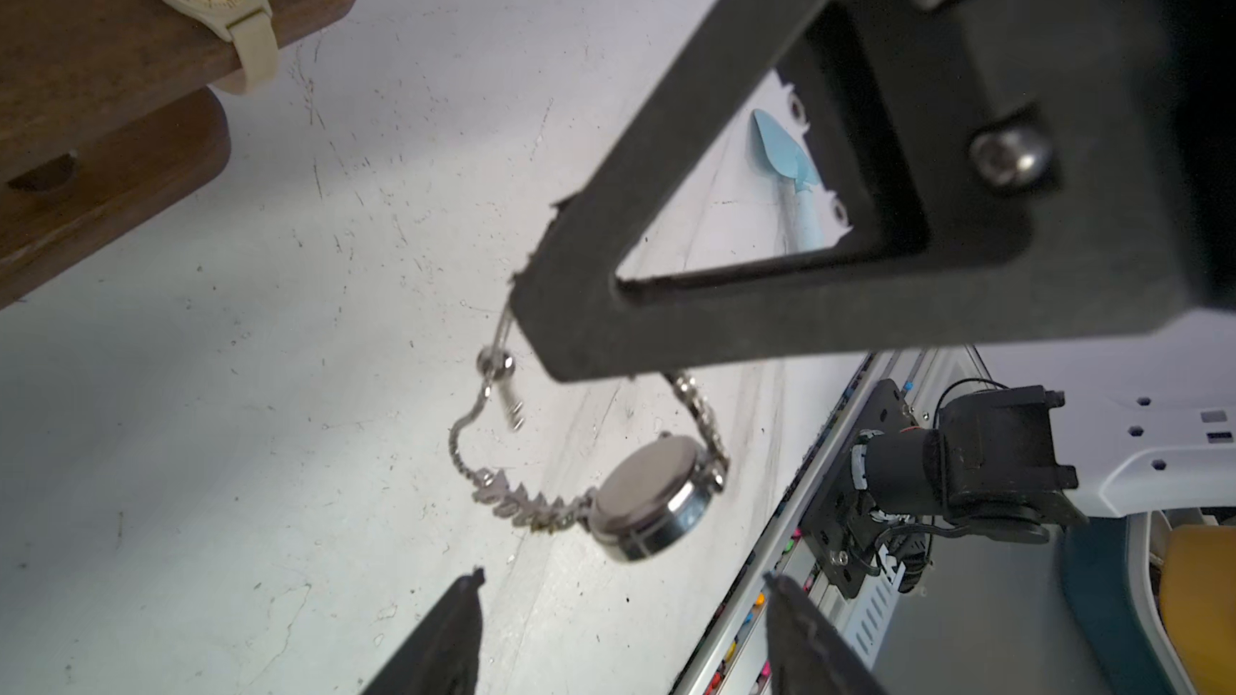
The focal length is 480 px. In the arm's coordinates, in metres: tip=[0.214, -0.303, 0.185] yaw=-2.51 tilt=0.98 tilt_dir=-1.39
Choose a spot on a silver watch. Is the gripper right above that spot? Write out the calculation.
Silver watch: pixel (649, 501)
Going straight down, the gripper lands at: (436, 564)
Gap right in the picture ≈ -0.006 m, ignoring height (the point only appears right of the landing spot because of the viewpoint)
Gap up in the picture ≈ 0.017 m
Picture right, in the arm's axes = (cos(yaw), sin(yaw)) = (cos(-2.51), sin(-2.51)) = (-0.807, -0.590)
Picture up, in the arm's axes = (-sin(yaw), cos(yaw)) = (0.590, -0.807)
Move = gap right × picture right + gap up × picture up = -0.006 × (-0.807, -0.590) + 0.017 × (0.590, -0.807) = (0.015, -0.010) m
Goal = tip + move = (0.214, -0.303) + (0.015, -0.010) = (0.229, -0.313) m
Distance to move = √(0.015² + (-0.010)²) = 0.018 m
Lined up (within 0.02 m)? 0.018 < 0.02, so yes
